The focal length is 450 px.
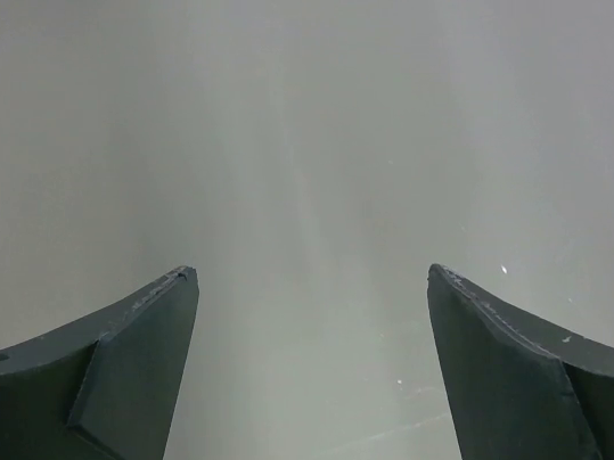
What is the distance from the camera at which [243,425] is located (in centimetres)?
39.5

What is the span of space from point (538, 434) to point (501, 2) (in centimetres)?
54.7

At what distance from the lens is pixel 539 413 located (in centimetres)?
7.6

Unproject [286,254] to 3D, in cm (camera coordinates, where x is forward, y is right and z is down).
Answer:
(42.2, -1.9, 2.3)

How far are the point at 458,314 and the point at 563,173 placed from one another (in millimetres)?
440

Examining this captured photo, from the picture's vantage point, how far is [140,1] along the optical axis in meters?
0.437

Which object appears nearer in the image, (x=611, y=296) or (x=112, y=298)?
(x=112, y=298)

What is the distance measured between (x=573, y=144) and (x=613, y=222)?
0.313 ft

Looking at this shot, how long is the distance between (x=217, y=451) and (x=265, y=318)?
0.121 m

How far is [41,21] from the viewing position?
421 millimetres

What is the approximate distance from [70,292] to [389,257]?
29.3cm

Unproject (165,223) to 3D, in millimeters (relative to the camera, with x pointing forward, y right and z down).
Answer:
(410, -130, -6)

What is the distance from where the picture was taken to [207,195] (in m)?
0.420

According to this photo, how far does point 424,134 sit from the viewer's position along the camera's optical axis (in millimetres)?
461

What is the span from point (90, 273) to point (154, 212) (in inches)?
3.04

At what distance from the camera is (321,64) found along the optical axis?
45.6 centimetres

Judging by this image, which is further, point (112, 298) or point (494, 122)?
point (494, 122)

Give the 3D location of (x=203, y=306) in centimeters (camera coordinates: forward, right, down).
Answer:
(40.5, -9.4, 7.0)

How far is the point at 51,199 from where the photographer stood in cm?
39.9

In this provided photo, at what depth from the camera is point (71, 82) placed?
41.6 cm
